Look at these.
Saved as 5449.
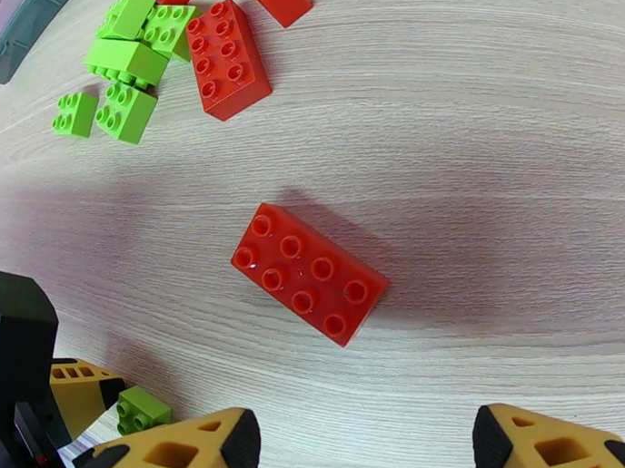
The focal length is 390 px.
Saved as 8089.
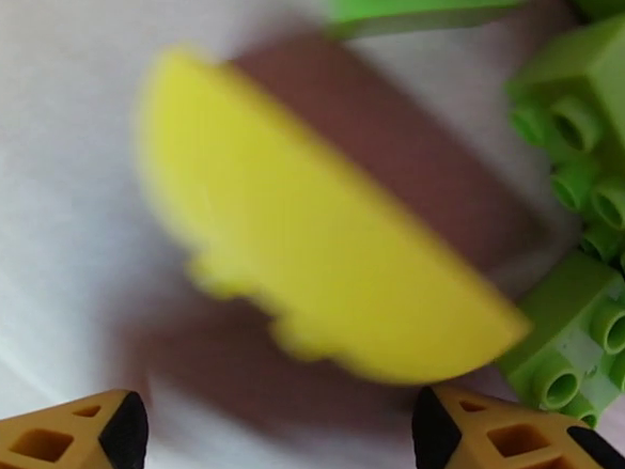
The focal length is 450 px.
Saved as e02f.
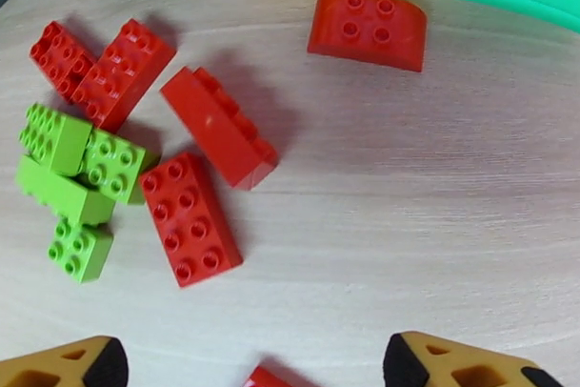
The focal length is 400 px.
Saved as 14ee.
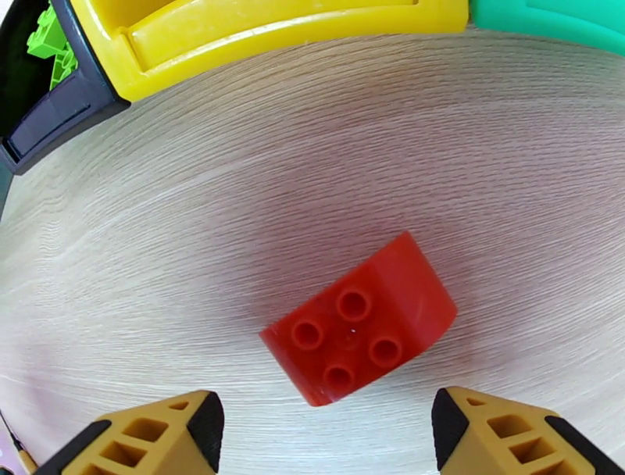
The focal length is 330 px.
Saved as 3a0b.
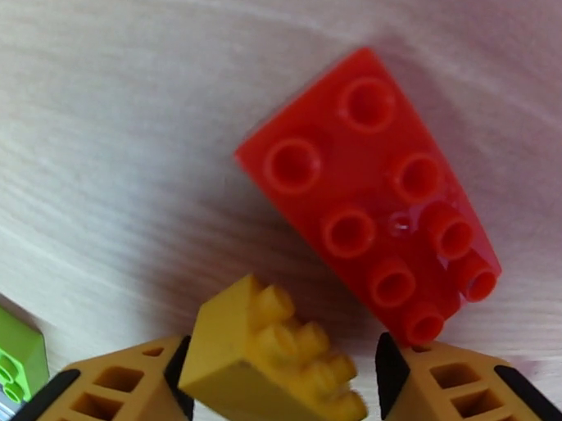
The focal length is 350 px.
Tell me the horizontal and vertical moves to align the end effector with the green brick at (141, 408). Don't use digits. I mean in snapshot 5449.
left five inches, then down three inches
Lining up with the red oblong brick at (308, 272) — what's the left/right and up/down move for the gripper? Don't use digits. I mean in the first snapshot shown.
left one inch, then up zero inches
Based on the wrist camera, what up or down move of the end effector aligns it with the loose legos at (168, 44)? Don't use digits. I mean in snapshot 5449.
up four inches
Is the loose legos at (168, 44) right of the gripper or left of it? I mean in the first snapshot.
left
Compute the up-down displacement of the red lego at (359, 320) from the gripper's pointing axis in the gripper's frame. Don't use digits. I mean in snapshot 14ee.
up one inch
